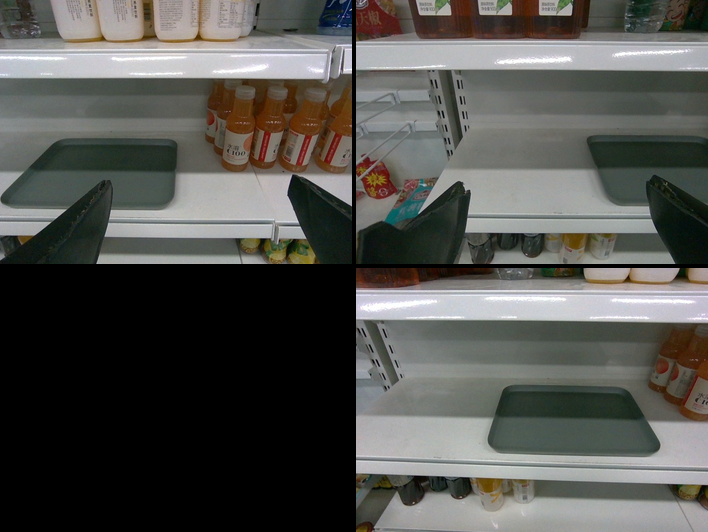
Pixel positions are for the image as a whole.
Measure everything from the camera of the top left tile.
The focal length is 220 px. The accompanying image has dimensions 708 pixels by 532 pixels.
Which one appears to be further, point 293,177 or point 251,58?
point 251,58

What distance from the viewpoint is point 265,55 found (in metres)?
0.25

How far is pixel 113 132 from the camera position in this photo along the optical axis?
675mm

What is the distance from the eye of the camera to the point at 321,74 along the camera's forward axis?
0.851ft

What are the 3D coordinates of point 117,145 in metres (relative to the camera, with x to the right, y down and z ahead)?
(-0.175, 0.023, 0.615)

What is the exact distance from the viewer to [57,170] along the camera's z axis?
517 mm

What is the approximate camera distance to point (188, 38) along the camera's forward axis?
0.31m

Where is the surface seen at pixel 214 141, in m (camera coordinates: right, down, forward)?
(0.091, 0.013, 0.581)

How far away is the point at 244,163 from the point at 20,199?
477 mm

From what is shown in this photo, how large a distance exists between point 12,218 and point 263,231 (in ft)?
1.50

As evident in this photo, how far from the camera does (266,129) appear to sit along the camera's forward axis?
485 millimetres

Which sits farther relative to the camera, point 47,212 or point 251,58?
point 47,212

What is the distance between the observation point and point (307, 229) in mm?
89

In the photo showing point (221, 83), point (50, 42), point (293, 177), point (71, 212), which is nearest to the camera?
point (71, 212)

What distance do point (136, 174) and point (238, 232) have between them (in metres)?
0.24

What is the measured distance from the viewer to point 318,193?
85mm

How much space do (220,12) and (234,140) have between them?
264mm
